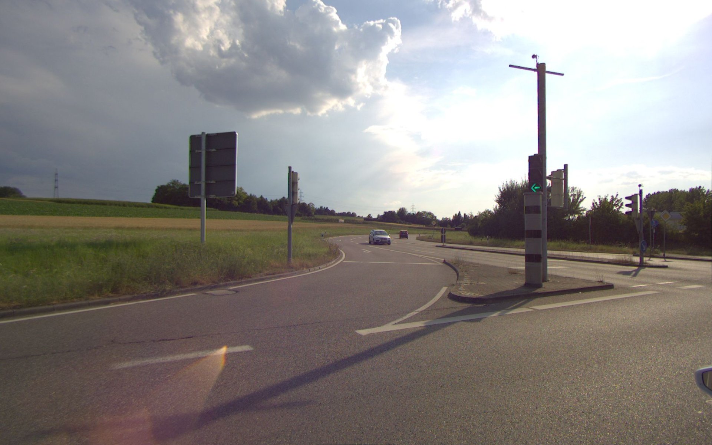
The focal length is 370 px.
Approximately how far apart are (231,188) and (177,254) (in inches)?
240

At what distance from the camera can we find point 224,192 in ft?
47.9

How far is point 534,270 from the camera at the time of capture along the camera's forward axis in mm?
9399

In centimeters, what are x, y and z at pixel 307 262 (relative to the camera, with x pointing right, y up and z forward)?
(-189, -133, 1345)

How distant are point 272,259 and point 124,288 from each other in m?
5.95

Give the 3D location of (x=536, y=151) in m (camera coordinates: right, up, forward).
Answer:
(5.22, 2.10, 10.75)

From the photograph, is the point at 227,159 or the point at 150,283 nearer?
the point at 150,283

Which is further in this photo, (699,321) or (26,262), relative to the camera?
(26,262)

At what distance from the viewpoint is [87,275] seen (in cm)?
750

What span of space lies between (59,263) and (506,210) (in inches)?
2094

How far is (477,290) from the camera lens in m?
8.31

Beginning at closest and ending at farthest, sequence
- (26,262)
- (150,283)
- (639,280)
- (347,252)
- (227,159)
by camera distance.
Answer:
(150,283), (26,262), (639,280), (227,159), (347,252)

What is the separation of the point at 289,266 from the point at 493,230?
51.2 m

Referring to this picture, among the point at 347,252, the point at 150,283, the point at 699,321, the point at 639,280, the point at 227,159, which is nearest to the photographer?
the point at 699,321

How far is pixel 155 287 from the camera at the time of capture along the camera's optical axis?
25.6 ft

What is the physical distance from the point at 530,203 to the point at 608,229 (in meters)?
39.0

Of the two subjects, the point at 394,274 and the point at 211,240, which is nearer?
the point at 394,274

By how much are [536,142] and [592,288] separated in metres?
4.23

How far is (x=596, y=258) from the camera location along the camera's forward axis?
19291mm

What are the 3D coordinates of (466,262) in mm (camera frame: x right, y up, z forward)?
(4328, -1455, 14691)

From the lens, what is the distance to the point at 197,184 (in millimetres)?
15021

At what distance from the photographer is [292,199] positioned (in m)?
13.6

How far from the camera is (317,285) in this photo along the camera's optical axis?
9031 millimetres
